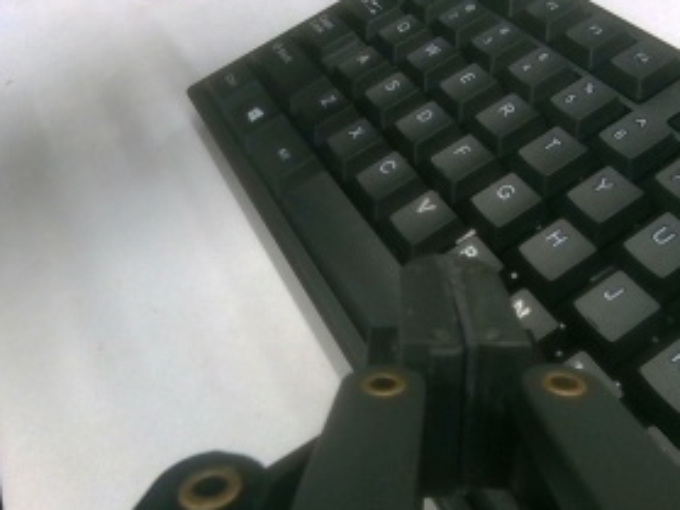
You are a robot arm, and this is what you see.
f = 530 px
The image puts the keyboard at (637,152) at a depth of 12.6 centimeters.
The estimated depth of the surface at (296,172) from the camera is 16.0 centimeters.
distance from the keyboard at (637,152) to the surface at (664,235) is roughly 2.5 centimeters
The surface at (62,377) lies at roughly 16.4 centimeters from the camera.
